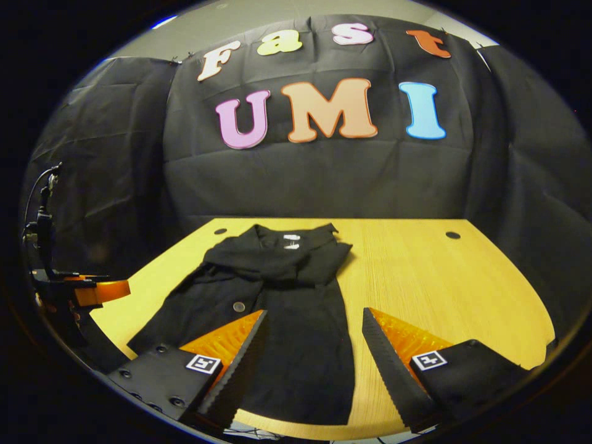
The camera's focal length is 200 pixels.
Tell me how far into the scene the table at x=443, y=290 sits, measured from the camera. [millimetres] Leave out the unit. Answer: 313
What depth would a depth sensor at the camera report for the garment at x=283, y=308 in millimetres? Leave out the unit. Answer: 330
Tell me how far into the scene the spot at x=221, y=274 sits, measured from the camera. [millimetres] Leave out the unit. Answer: 429
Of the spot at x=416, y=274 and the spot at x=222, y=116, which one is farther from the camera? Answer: spot at x=222, y=116
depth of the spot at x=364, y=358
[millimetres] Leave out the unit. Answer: 208
